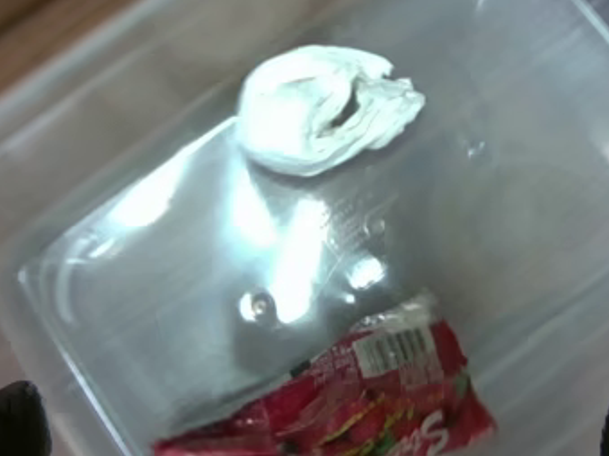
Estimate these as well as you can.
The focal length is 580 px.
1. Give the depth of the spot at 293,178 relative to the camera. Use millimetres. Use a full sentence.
The picture puts the spot at 293,178 at a depth of 269 millimeters.
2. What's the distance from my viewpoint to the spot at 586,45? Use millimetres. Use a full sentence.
The camera is separated from the spot at 586,45 by 265 millimeters.
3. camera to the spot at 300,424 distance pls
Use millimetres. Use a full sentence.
The distance between the camera and the spot at 300,424 comes out to 238 millimeters.
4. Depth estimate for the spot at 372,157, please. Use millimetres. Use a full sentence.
The distance between the camera and the spot at 372,157 comes out to 268 millimeters.
